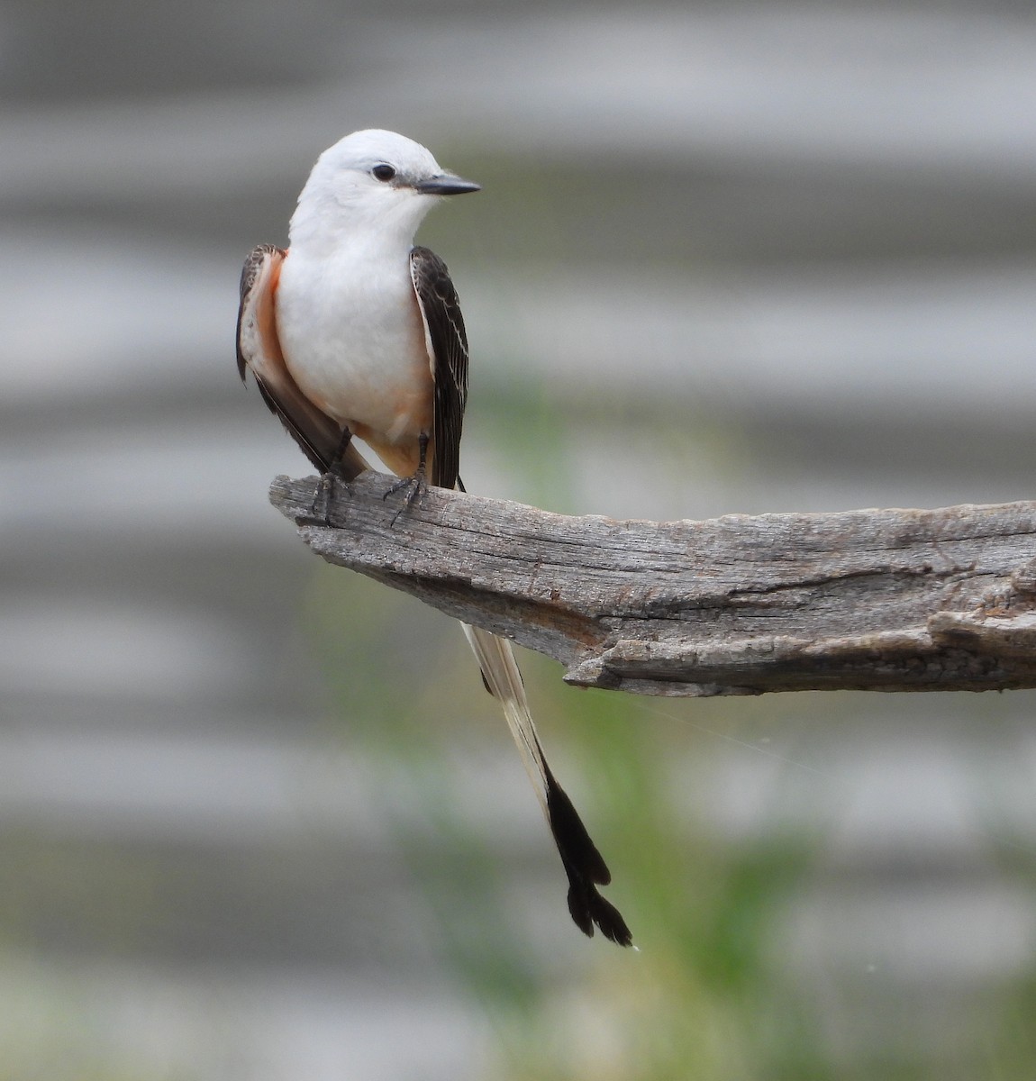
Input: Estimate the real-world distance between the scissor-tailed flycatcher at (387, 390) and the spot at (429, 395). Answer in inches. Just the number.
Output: 0.6
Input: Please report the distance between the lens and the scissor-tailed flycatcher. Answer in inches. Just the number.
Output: 19.7
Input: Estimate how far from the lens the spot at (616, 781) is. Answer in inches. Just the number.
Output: 24.0
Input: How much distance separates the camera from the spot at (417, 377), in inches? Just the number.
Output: 19.9
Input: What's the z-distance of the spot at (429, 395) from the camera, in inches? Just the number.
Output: 20.0
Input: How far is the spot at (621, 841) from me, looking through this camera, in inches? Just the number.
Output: 24.0
